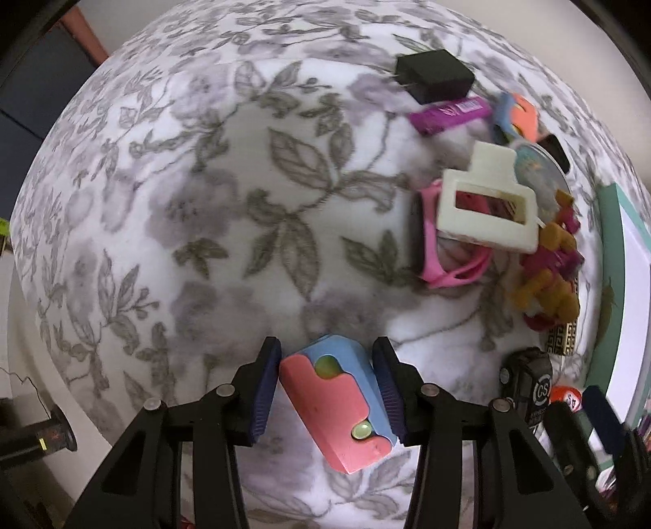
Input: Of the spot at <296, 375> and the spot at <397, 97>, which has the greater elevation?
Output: the spot at <296, 375>
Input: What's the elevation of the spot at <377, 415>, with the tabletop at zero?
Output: roughly 1.8 centimetres
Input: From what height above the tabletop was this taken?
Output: roughly 13.0 centimetres
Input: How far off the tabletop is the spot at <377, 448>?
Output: roughly 2.1 centimetres
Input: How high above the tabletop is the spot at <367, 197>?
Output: roughly 0.0 centimetres
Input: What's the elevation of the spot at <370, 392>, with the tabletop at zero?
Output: roughly 1.8 centimetres
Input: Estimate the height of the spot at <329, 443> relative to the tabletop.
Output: roughly 2.3 centimetres
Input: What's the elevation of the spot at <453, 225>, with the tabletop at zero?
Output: roughly 3.2 centimetres
